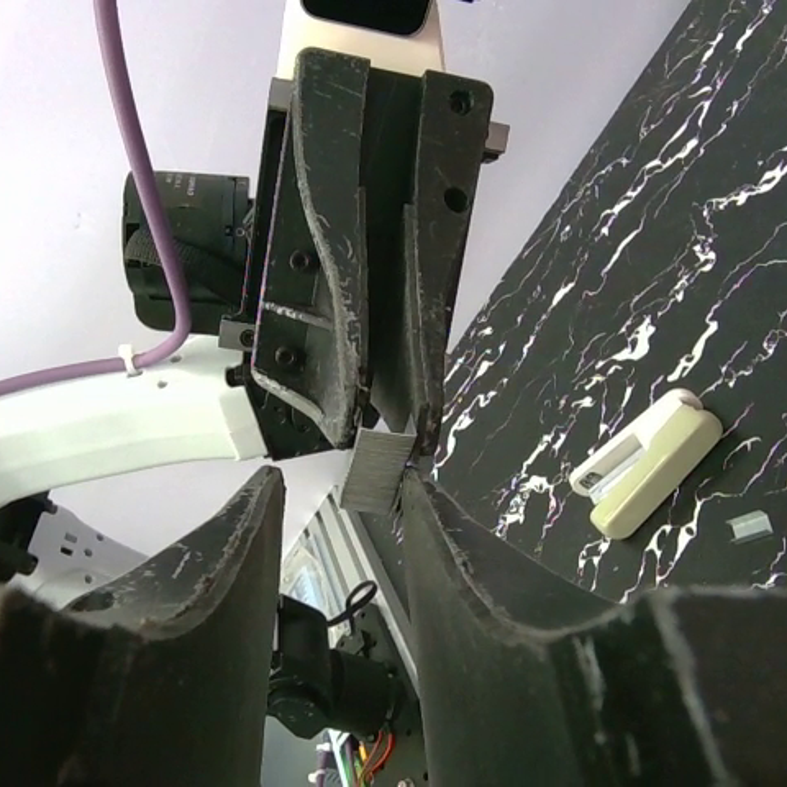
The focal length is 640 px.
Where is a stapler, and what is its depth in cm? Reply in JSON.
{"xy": [635, 471], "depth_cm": 42.4}
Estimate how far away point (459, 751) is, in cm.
7.4
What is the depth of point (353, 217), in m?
0.169
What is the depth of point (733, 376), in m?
0.427
